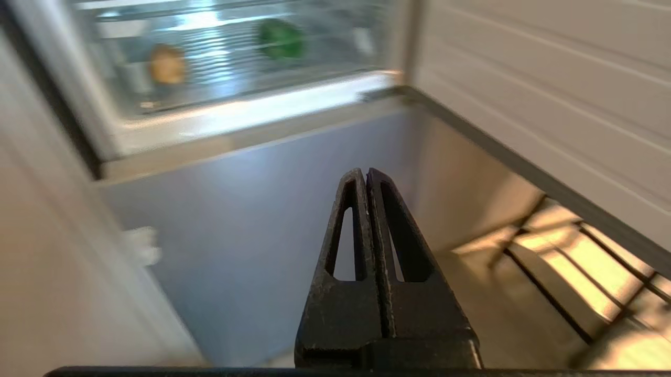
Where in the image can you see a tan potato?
[166,64]

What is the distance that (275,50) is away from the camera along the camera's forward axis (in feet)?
1.996

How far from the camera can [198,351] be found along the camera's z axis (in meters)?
0.942

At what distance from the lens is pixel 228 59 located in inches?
23.14

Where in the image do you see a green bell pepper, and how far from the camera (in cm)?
(281,39), 59.8 cm

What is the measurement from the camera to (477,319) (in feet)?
3.626

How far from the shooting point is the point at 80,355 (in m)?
0.757

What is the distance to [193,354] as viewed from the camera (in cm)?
97.1

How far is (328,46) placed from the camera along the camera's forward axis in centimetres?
64.1

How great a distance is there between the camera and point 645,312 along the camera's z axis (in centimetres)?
93.8
